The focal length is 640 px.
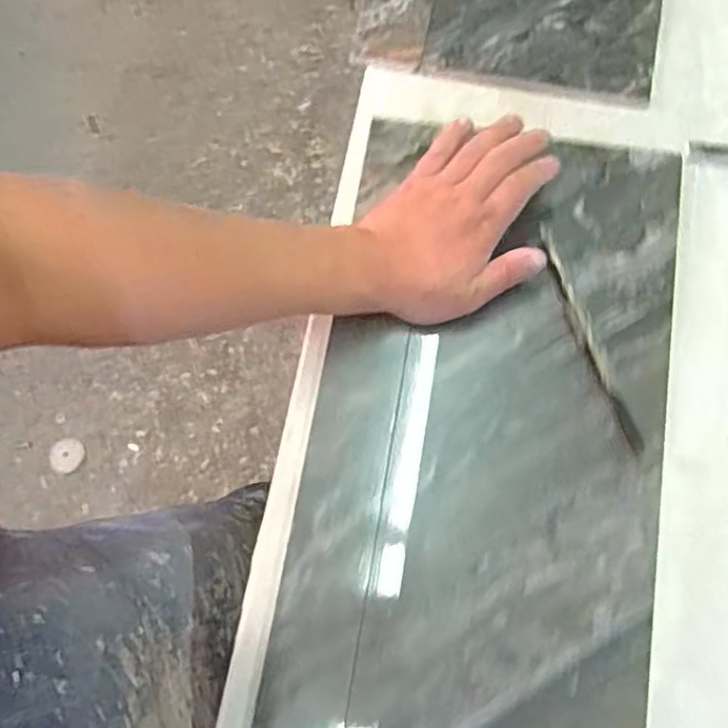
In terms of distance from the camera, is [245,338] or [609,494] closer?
[609,494]

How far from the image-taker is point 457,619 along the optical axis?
411mm

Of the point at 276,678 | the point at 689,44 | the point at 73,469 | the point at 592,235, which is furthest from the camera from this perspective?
the point at 73,469

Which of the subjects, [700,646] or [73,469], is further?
[73,469]

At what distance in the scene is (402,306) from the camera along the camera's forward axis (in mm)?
465

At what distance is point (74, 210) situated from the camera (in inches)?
13.66

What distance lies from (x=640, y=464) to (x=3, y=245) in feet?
1.310

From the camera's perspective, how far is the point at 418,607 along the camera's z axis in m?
0.416

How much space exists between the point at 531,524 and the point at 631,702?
13.2cm

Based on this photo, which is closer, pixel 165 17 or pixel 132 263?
pixel 132 263

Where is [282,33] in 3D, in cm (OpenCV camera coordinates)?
(-19.8, -83.3, 178.7)

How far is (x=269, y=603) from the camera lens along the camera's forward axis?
43.2 centimetres

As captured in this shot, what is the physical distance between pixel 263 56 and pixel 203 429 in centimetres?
99.1

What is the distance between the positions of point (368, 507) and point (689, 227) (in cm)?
32.8

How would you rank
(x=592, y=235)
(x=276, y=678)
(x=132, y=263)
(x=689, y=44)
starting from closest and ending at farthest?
(x=132, y=263), (x=276, y=678), (x=592, y=235), (x=689, y=44)

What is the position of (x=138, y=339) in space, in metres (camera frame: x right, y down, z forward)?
(-0.129, -0.012, 0.390)

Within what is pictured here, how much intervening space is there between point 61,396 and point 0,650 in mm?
1331

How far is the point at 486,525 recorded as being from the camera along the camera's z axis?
432 mm

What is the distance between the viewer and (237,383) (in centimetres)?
145.1

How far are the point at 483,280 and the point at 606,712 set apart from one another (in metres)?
0.305

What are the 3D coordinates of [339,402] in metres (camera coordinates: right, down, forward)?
(-0.017, 0.030, 0.476)

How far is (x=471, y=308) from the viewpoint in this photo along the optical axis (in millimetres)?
472

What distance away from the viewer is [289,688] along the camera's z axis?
0.410 metres
